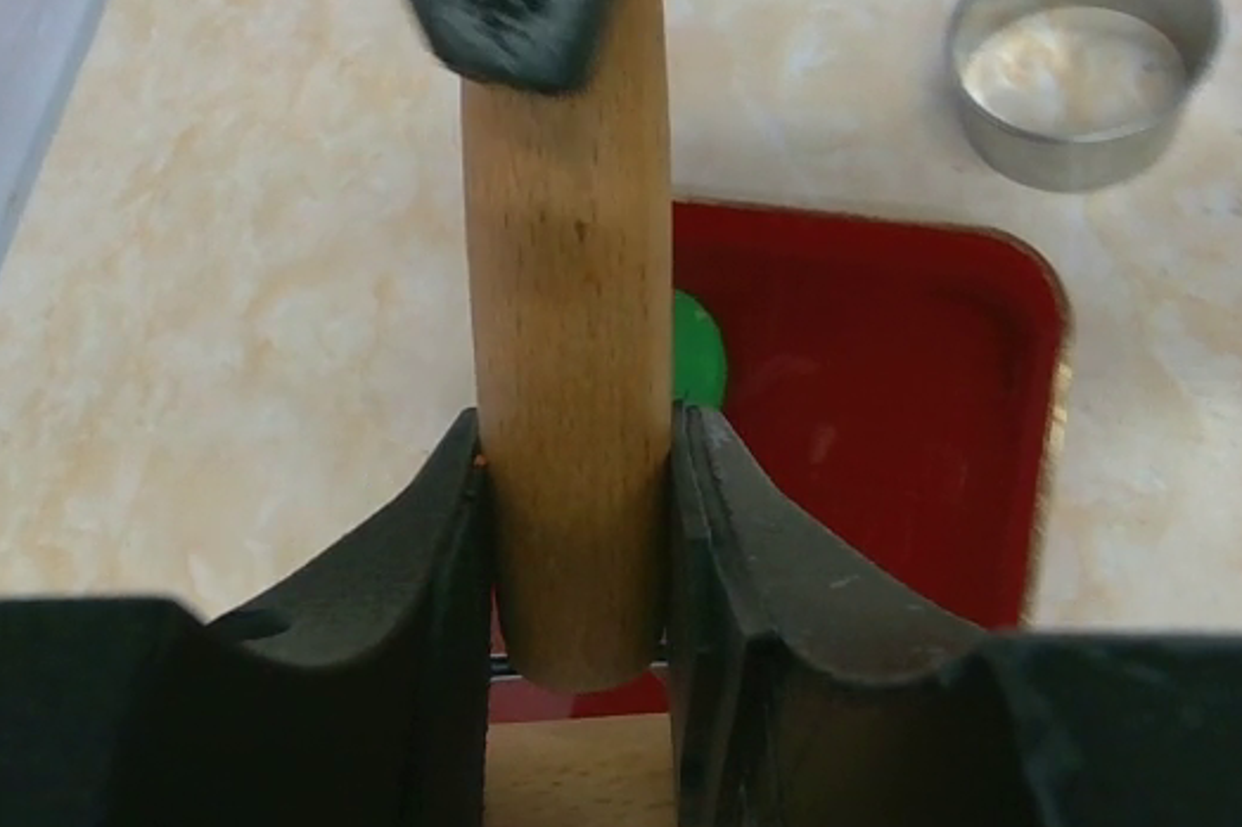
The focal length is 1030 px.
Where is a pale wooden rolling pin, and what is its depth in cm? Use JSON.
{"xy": [562, 155], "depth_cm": 10.3}
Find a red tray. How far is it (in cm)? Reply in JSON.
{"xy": [892, 321], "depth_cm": 30.9}
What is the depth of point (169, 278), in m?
0.423
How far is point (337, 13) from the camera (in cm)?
44.0
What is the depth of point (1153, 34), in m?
0.313
